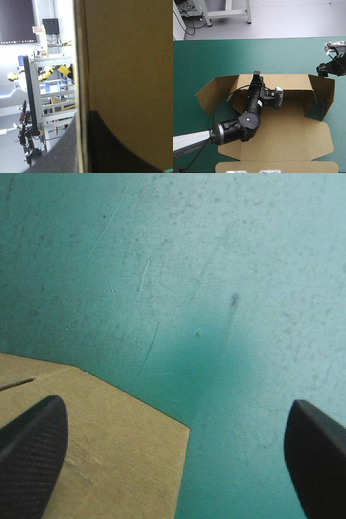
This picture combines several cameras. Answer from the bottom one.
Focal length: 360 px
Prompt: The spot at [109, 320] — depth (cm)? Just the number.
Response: 27.7

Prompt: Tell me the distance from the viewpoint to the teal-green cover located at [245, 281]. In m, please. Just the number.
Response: 0.264

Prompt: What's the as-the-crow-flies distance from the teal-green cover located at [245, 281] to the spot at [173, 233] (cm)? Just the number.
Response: 6.6

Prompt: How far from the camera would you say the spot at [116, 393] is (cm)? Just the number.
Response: 26.7

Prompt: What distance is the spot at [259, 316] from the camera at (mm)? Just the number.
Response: 265

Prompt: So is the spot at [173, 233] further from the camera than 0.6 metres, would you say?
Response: no

